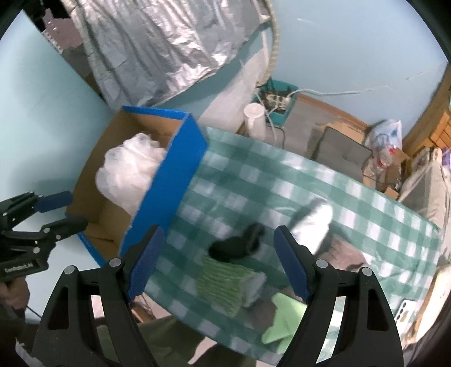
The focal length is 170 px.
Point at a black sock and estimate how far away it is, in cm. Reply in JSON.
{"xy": [237, 246], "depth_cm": 24.5}
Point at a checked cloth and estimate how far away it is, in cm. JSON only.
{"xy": [254, 181], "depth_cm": 31.6}
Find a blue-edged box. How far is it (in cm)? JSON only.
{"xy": [180, 169], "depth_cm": 30.1}
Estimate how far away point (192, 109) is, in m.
0.713
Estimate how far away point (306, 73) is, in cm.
89.7
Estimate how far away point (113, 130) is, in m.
0.355
